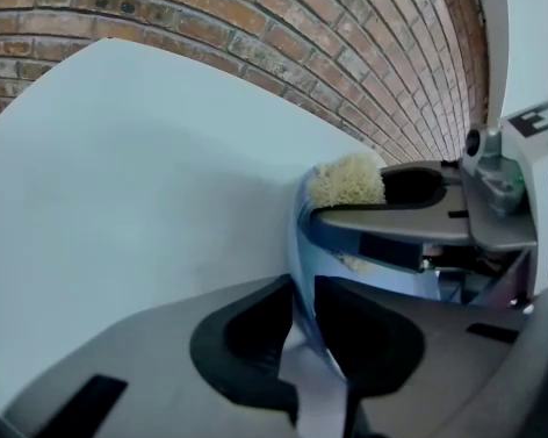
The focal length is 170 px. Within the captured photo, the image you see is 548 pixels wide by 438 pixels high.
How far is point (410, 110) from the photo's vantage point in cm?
50.7

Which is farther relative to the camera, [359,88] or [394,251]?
[359,88]

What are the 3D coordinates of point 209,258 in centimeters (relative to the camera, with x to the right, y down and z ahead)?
(-4.3, 2.7, 11.7)

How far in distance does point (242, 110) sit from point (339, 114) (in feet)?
1.398

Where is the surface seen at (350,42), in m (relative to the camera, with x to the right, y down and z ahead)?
(0.178, -0.444, 0.281)

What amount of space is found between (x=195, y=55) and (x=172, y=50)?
53mm

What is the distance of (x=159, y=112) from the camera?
0.143m

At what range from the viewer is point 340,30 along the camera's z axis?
0.839ft

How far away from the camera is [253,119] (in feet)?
0.751

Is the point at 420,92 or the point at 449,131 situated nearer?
the point at 420,92

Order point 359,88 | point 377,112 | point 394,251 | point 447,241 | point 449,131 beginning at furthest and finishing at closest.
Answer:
point 449,131 → point 377,112 → point 359,88 → point 394,251 → point 447,241

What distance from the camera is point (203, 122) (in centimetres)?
17.1

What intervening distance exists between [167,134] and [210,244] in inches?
4.22

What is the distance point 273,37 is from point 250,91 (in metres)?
0.172

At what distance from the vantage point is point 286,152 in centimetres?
23.0

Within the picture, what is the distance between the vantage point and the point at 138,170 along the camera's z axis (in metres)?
0.111

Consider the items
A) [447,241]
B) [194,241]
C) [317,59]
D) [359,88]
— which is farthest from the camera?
[359,88]

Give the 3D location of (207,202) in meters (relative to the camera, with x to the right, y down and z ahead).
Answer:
(-0.052, -0.012, 0.134)

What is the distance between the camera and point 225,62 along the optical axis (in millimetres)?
304

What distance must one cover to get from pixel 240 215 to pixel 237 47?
396 mm

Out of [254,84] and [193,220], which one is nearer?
[193,220]

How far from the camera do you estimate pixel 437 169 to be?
0.097 meters

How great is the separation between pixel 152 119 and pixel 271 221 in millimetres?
148
